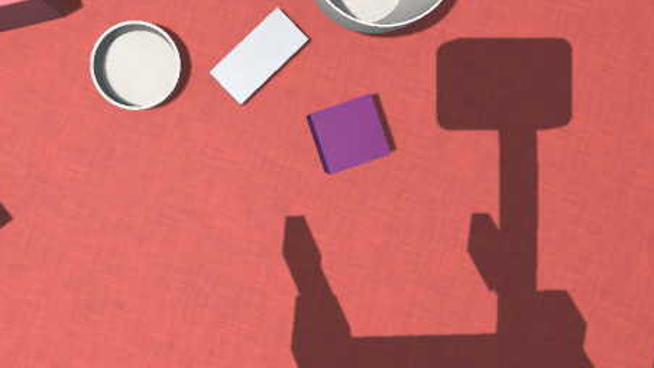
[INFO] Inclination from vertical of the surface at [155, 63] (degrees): 90
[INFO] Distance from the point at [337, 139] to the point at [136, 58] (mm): 113
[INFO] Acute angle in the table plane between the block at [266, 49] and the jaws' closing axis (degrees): 44
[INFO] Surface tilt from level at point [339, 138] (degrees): 0
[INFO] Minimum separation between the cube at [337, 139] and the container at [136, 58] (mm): 67
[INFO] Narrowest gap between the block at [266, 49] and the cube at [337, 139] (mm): 27
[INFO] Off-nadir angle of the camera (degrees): 6
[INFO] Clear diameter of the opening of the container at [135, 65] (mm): 41
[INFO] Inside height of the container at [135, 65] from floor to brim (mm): 16
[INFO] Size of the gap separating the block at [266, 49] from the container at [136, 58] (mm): 14
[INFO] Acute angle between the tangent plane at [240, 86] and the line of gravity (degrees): 90
